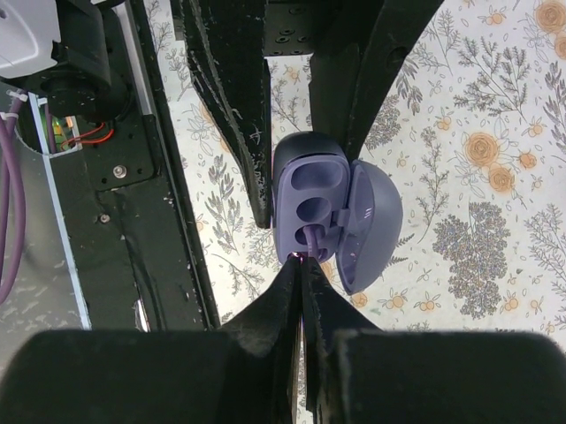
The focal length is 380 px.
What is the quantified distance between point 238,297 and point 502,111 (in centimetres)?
36.8

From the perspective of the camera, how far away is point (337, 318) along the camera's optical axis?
84mm

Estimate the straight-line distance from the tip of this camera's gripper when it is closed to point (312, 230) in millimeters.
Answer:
14

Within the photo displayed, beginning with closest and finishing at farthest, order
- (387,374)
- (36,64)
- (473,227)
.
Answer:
(387,374)
(36,64)
(473,227)

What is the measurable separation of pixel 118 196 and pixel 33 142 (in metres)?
0.116

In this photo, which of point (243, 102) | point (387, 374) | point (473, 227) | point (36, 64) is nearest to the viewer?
point (387, 374)

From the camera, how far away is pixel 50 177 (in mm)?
435

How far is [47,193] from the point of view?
43.4 centimetres

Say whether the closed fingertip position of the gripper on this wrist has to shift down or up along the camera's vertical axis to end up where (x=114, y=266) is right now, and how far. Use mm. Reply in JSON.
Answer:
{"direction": "down", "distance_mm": 39}

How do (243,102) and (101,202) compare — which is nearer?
(243,102)

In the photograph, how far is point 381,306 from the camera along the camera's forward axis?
0.419 m

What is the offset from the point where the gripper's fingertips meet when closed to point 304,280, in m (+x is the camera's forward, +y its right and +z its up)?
(-0.036, -0.001, 0.000)

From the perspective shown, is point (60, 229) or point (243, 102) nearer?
point (243, 102)

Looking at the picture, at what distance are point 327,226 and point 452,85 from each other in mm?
362

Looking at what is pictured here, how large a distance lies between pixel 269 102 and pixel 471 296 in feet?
1.248

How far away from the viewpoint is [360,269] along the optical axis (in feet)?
0.484

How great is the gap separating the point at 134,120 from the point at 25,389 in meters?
0.436

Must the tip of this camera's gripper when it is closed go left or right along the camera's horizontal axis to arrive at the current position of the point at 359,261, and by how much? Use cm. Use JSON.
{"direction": "right", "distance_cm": 2.2}

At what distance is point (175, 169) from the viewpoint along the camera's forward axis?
434mm

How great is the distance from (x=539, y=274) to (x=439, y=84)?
0.245m

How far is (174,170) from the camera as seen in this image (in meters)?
0.434

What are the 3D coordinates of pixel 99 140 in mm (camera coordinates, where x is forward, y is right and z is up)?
(424, -198, 77)

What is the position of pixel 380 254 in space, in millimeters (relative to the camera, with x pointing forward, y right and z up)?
(144, 37, -16)

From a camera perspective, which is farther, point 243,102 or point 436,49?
point 436,49

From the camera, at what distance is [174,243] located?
16.84 inches

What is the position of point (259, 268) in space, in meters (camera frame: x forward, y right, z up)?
(0.425, -0.025, -0.062)

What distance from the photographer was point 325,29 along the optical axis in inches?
6.12
